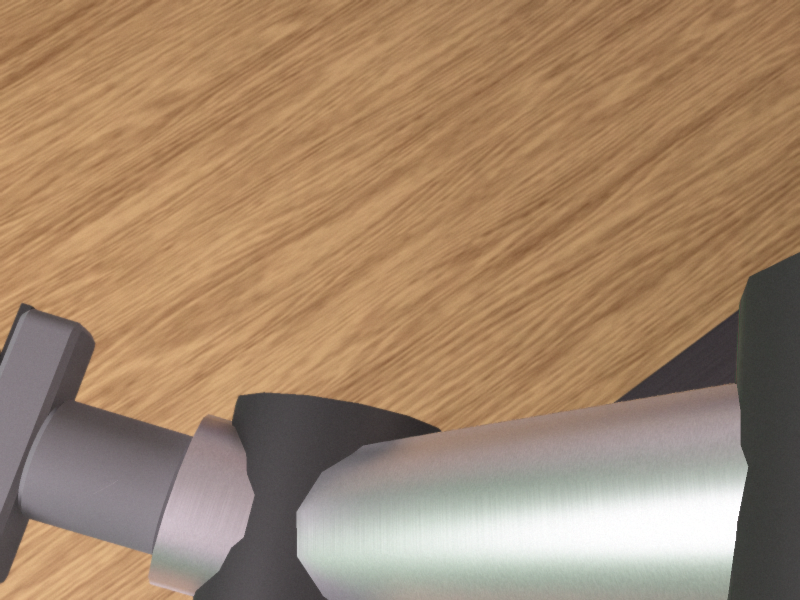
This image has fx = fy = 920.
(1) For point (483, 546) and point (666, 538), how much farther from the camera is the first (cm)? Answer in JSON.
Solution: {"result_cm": 4.9}
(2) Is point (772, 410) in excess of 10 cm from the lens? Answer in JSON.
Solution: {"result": true}
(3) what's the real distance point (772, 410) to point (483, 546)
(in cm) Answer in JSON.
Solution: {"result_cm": 11.5}
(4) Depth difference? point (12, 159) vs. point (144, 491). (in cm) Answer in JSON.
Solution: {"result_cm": 132.8}
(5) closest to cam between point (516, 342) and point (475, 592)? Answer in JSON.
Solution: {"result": "point (475, 592)"}
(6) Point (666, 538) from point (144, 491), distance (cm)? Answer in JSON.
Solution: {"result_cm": 24.1}
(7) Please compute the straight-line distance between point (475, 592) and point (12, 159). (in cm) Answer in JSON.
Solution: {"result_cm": 164.5}
